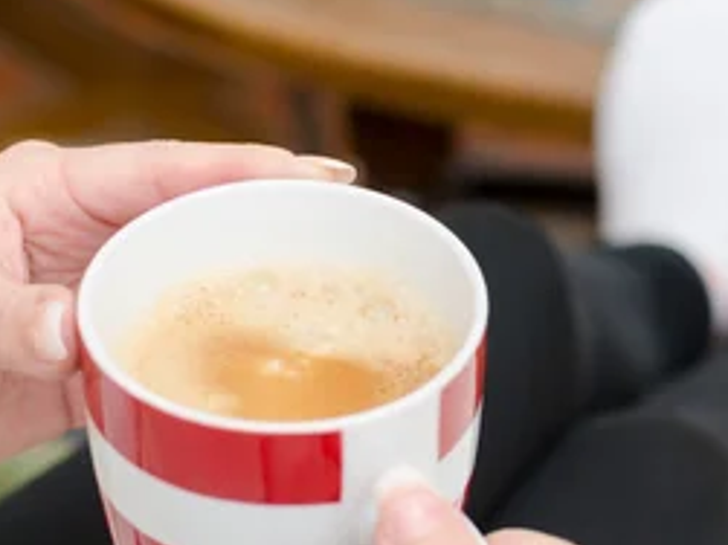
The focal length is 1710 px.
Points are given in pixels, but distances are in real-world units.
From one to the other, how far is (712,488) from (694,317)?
1.22 feet

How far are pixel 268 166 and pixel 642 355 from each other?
21.0 inches

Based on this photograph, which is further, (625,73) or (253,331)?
(625,73)

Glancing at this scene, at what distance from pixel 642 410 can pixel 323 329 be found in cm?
40

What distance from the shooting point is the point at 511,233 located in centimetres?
90

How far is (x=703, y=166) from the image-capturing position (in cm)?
130

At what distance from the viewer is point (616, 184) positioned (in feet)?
4.43

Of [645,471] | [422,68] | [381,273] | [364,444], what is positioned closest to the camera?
[364,444]

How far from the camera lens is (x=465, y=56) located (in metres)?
1.06

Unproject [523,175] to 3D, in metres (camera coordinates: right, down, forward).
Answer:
(0.16, -0.10, 1.71)

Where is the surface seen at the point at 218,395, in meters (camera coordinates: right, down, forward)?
(-0.04, 0.04, 0.50)

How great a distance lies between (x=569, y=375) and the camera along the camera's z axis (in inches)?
35.1

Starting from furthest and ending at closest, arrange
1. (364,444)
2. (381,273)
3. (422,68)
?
(422,68) > (381,273) > (364,444)

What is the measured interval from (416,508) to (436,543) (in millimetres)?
11

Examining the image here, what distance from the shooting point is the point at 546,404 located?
86 centimetres

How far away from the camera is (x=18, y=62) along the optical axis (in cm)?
230

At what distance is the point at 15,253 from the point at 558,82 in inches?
21.0

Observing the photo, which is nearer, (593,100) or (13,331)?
(13,331)

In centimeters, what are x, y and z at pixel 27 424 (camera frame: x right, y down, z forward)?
(-13, 6, 66)

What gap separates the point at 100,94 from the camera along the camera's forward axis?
2229mm

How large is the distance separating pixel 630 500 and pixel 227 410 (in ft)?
1.13

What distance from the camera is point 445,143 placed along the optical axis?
142 centimetres

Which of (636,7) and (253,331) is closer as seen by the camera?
(253,331)
